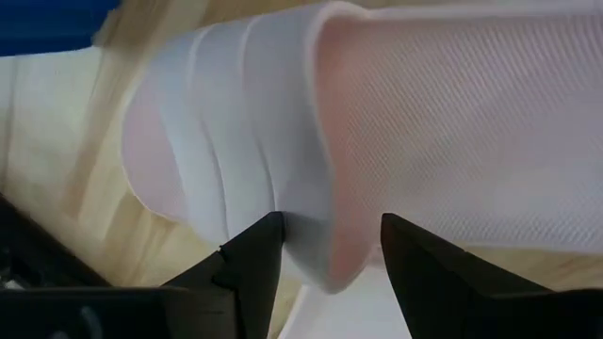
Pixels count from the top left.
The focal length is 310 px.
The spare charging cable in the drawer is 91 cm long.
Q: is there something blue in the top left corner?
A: yes, there is
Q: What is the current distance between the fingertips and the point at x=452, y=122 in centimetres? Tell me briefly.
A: Looks like 6.3 centimeters.
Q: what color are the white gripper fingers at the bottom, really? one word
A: Black
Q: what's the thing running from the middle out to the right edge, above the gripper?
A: pale pink textured fabric
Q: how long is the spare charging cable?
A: 91 cm
